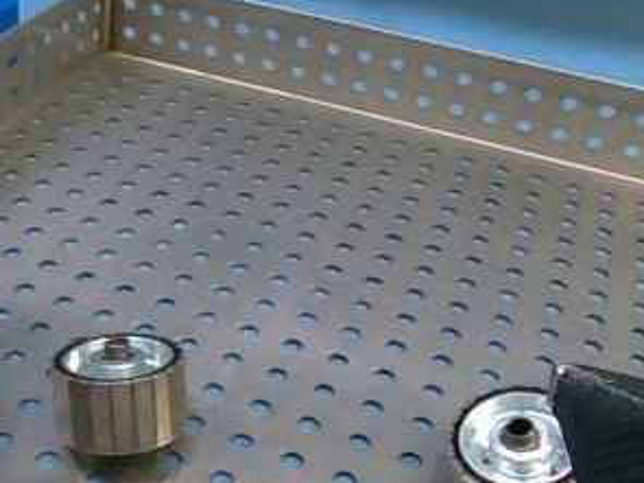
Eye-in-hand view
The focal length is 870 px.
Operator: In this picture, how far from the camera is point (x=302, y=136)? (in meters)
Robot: 0.392m
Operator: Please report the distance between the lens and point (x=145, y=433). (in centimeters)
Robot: 22.0cm
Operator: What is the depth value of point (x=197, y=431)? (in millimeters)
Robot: 246mm
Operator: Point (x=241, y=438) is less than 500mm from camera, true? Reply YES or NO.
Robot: YES
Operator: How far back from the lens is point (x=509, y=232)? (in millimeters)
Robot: 351mm
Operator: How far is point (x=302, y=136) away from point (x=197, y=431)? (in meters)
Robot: 0.180m
